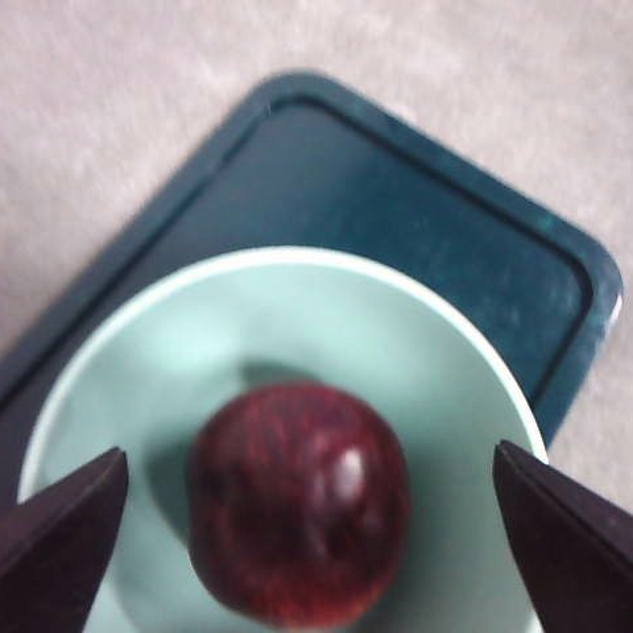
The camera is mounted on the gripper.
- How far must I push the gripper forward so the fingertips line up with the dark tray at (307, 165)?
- Around 14 centimeters to go.
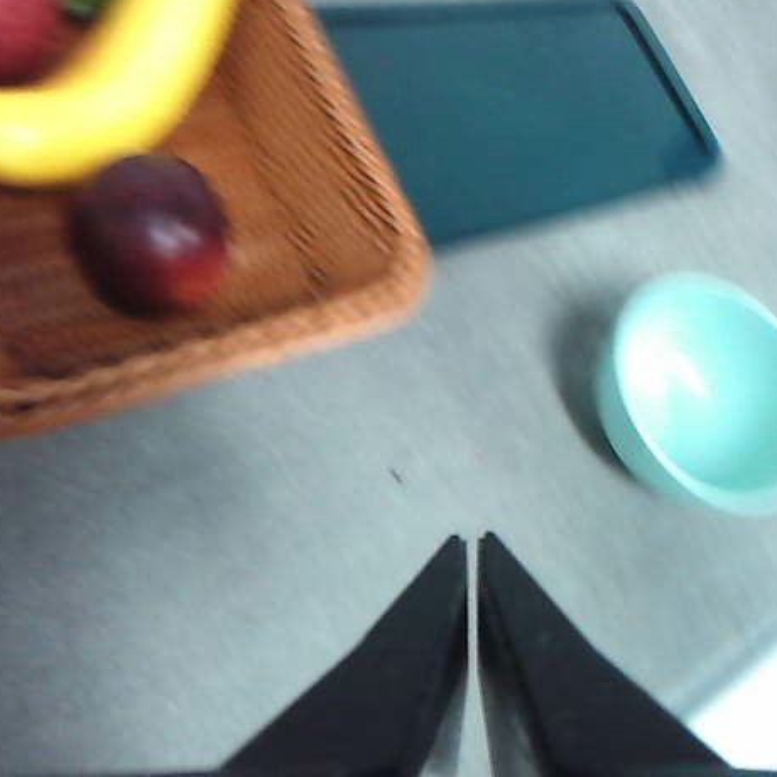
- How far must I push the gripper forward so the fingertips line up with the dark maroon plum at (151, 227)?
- Around 18 centimeters to go.
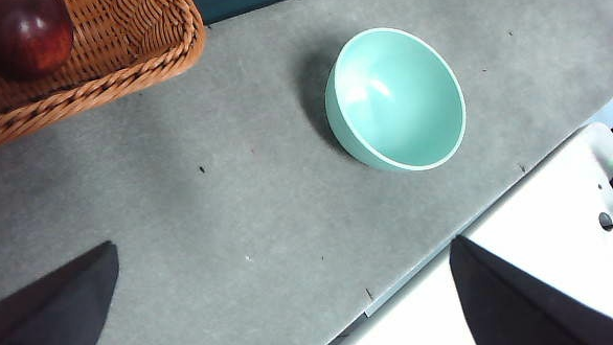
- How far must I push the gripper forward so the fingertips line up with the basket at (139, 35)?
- Around 24 centimeters to go.
